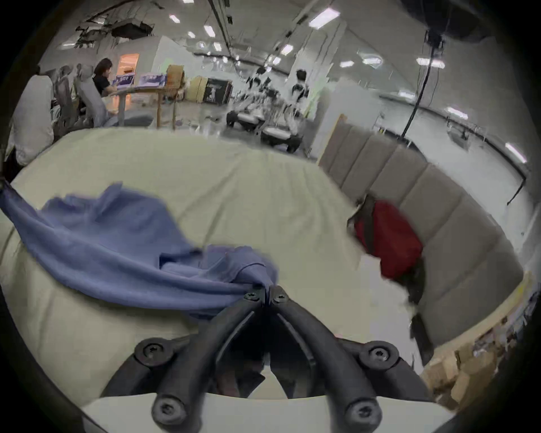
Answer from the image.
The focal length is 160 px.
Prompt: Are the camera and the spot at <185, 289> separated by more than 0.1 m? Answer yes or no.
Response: yes

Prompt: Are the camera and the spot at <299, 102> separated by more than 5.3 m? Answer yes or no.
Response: no

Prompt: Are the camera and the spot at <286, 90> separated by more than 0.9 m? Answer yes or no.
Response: yes

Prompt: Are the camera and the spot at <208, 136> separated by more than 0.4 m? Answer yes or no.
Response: yes

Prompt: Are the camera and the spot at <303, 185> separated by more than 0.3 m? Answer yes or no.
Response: yes

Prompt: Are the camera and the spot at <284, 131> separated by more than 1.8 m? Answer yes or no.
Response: yes

